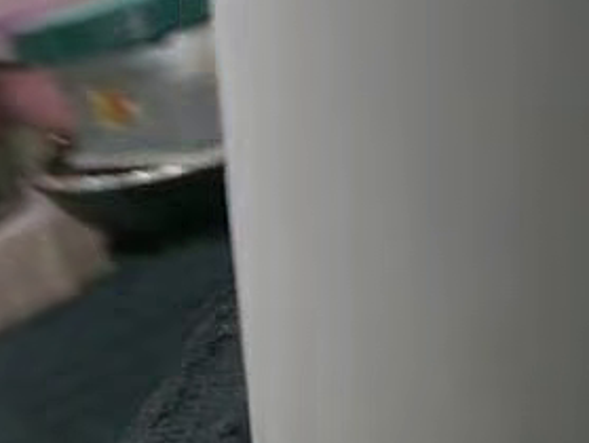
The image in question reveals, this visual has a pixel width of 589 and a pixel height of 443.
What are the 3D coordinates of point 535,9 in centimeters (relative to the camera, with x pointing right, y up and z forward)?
(1.3, 1.2, 4.6)

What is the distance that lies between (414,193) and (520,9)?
0.01m

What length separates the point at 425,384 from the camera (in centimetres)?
5.7

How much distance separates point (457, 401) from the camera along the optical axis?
0.06 metres

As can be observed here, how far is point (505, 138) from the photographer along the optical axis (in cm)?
5.0

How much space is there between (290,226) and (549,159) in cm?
1.9

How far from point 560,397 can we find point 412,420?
0.036ft

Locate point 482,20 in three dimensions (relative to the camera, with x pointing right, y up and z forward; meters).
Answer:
(0.011, 0.012, 0.048)

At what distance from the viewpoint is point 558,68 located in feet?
0.16

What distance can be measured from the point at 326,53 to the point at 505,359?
0.074ft

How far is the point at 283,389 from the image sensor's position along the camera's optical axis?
65 mm

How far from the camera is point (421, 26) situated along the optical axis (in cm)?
5.0

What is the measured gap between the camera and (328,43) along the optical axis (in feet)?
0.18

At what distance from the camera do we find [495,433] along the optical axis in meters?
0.06

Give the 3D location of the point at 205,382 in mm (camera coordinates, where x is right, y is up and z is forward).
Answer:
(-8, -14, 78)

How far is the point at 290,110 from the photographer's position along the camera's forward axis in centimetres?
5.9
